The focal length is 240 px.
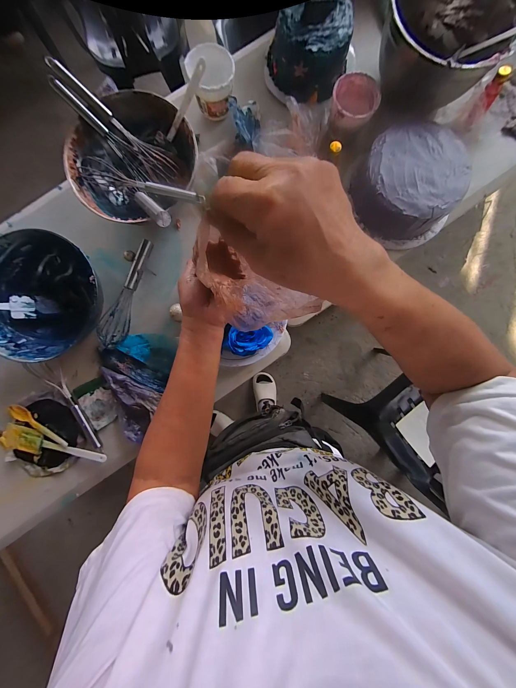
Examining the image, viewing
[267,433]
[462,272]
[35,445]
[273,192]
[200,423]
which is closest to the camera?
[273,192]

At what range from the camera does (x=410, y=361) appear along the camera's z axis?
0.22 metres

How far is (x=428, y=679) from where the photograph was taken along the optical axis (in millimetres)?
121

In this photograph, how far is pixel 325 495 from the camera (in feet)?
0.80

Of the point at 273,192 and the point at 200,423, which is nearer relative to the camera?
the point at 273,192

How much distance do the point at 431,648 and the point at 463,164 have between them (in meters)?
0.69

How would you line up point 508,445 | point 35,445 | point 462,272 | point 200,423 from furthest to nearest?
point 462,272 > point 35,445 > point 200,423 > point 508,445

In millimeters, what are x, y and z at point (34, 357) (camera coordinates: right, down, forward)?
(-438, 26, 471)

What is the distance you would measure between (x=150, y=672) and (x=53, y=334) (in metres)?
0.58

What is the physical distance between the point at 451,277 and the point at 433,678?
162.5cm

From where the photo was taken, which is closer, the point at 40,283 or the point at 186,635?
the point at 186,635

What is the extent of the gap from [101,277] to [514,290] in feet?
6.24

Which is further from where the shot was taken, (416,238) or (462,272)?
(462,272)

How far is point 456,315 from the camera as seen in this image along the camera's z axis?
0.21 m

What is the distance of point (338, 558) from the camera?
17.9 centimetres

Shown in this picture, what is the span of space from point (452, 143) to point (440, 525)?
0.65m

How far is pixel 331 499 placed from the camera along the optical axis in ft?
0.78

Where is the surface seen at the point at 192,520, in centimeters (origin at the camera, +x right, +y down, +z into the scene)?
(-6.7, 18.0, 24.5)

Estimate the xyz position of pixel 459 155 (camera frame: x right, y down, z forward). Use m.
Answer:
(0.396, -0.370, 0.470)

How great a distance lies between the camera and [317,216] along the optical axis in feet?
0.46

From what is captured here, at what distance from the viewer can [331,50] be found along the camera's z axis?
0.48m

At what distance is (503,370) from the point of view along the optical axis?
22.2cm

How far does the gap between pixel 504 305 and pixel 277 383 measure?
4.378 ft
